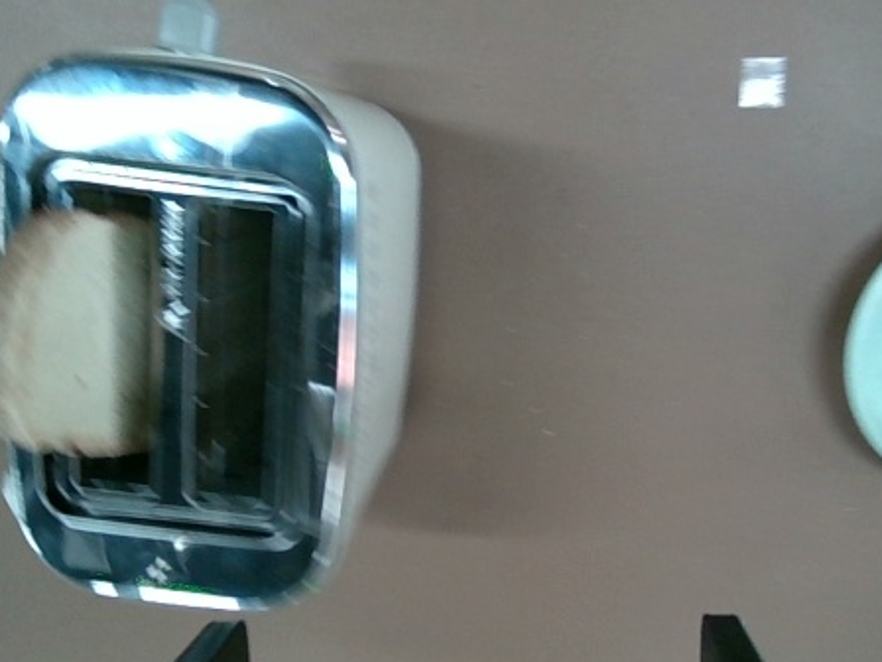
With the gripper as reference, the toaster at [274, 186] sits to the left.
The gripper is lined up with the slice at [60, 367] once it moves 17.3 cm left and 4.3 cm up.
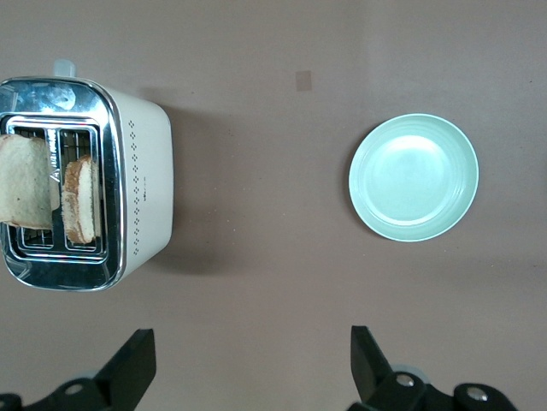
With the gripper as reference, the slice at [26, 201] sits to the left.
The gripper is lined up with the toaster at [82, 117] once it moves 20.1 cm left and 14.4 cm up.
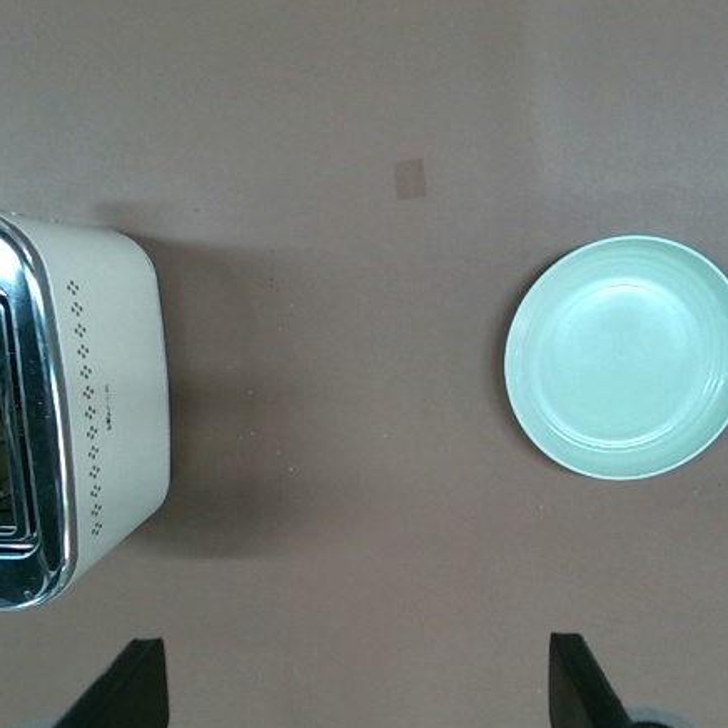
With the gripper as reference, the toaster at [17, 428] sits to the left.
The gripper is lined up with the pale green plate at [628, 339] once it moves 19.6 cm right and 8.4 cm up.
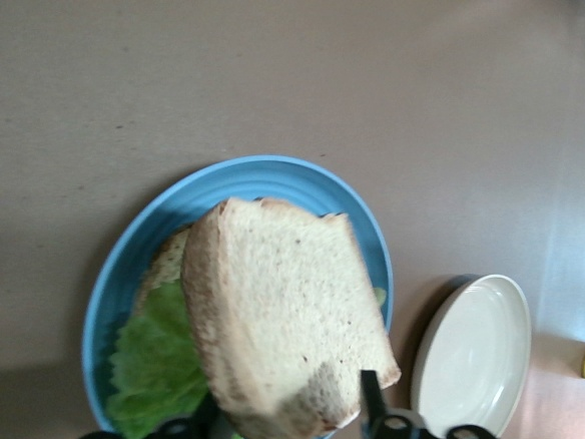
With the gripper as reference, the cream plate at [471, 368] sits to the right.
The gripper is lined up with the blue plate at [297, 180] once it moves 0.7 cm left and 9.5 cm up.
